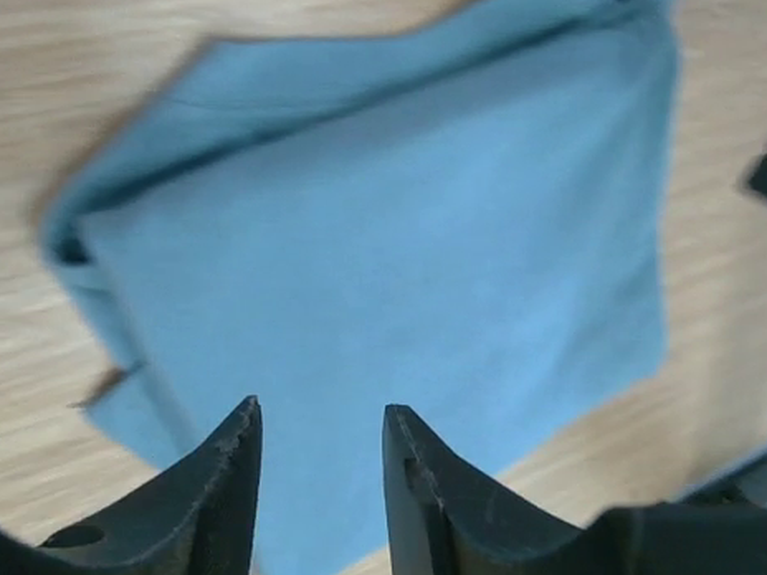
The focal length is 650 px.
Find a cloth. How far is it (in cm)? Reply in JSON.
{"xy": [336, 230], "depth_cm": 23.7}
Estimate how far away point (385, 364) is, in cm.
27.3
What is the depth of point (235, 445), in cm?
11.2
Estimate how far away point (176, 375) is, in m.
0.233
